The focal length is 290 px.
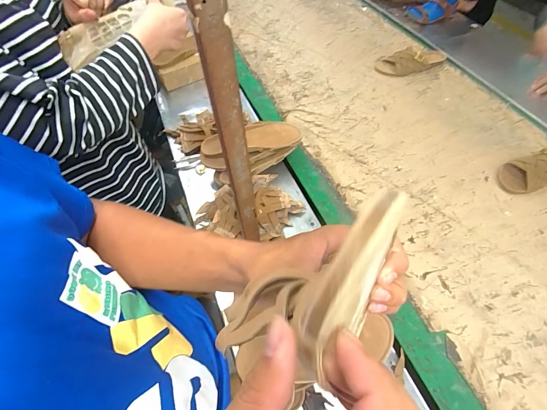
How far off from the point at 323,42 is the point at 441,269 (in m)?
1.036

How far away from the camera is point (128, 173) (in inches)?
25.95

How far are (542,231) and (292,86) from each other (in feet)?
2.790

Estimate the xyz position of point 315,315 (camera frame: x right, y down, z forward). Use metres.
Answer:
(0.016, 0.043, 0.113)

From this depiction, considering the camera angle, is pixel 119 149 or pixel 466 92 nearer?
pixel 119 149

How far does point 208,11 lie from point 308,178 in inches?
25.22

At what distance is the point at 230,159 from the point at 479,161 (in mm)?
804

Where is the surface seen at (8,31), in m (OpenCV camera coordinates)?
(-0.374, -0.245, 0.414)

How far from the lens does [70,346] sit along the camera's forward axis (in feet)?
0.628

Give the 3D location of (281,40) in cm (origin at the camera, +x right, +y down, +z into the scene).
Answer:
(3.4, -71.4, 126.7)

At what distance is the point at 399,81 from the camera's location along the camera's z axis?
1062 mm

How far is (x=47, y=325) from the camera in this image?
182 millimetres

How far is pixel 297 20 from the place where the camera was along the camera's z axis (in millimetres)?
1352

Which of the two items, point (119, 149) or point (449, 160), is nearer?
point (119, 149)

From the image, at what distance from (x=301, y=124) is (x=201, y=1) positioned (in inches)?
29.17

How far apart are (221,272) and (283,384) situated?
0.553 ft

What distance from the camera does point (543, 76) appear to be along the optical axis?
1006 millimetres

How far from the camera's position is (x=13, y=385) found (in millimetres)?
155

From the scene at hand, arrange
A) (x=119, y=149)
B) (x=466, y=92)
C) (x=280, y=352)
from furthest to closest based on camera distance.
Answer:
(x=466, y=92) → (x=119, y=149) → (x=280, y=352)

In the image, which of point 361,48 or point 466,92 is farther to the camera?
point 361,48

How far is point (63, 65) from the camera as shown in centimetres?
48.6

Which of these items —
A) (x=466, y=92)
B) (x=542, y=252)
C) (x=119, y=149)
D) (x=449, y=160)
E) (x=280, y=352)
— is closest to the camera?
(x=280, y=352)

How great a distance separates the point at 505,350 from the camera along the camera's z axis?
0.569m
